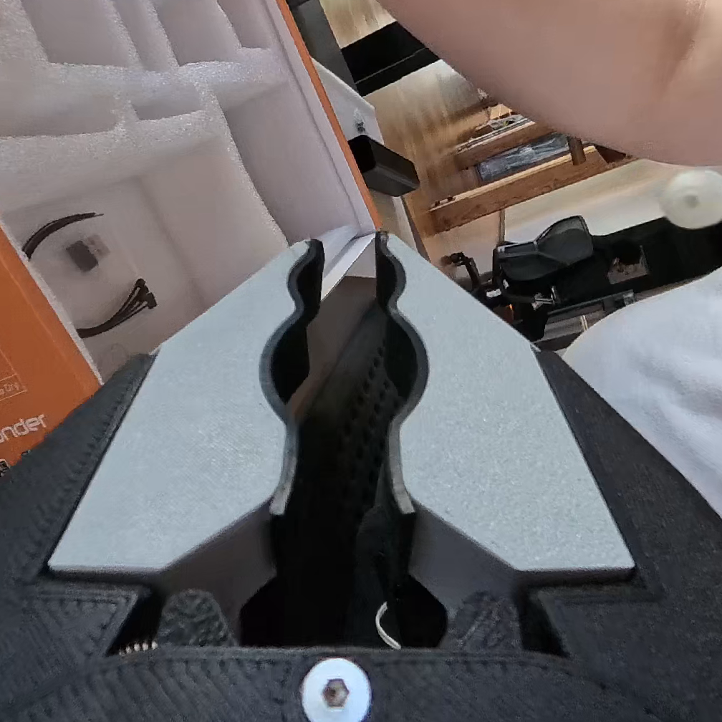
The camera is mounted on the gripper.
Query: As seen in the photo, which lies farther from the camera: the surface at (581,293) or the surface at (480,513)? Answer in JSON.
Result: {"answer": "surface at (581,293)"}
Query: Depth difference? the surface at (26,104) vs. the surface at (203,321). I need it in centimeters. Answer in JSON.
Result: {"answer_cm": 9.6}
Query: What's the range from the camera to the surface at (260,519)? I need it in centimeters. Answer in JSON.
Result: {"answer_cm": 7.2}
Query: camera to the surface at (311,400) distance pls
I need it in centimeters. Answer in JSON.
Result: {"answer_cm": 45.7}
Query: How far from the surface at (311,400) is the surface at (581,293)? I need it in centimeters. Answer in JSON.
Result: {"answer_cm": 409.8}
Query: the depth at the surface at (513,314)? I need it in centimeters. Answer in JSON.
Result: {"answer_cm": 438.7}
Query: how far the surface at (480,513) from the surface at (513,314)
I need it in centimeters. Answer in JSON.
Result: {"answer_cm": 448.2}
